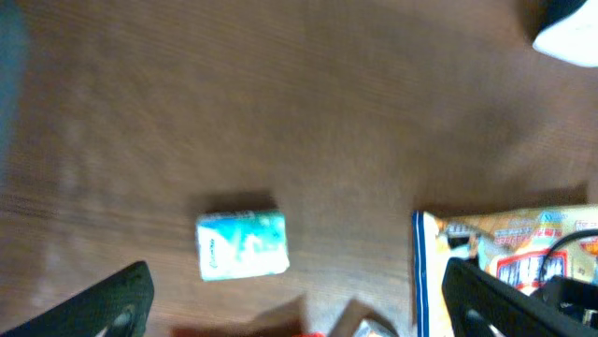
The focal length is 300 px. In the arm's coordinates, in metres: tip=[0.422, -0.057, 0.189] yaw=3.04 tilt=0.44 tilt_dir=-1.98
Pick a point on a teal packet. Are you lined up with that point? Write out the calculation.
Teal packet: at (241, 238)
Where the gripper would land: (269, 197)
Error right in the image ~ -0.024 m
Error up in the image ~ -0.032 m
Image right, in the arm's axes = (cos(yaw), sin(yaw)) = (cos(3.04), sin(3.04)) = (-0.995, 0.101)
Image up, in the arm's axes = (-sin(yaw), cos(yaw)) = (-0.101, -0.995)
Move = error right * image right + error up * image up = -0.024 * (-0.995, 0.101) + (-0.032) * (-0.101, -0.995) = (0.027, 0.029) m
New position = tip + move = (0.422, -0.057) + (0.027, 0.029) = (0.449, -0.028) m
Length of the move = sqrt(0.027**2 + 0.029**2) = 0.040 m
Lined up (within 0.02 m)? 0.040 >= 0.02, so no
